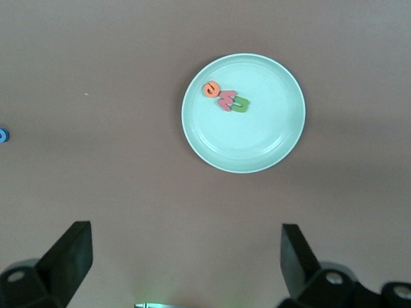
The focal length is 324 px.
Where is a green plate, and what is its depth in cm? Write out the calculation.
Location: (272, 141)
Edges: (181, 113), (305, 113)
Size in the image = 305 − 181 = 124 px
Physical size ≈ 19.8 cm
Distance = focal length × physical size / size in the image = 324 × 19.8 / 124 = 51.7 cm
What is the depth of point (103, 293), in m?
0.64
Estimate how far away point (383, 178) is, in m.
0.57
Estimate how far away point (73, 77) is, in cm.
53.2
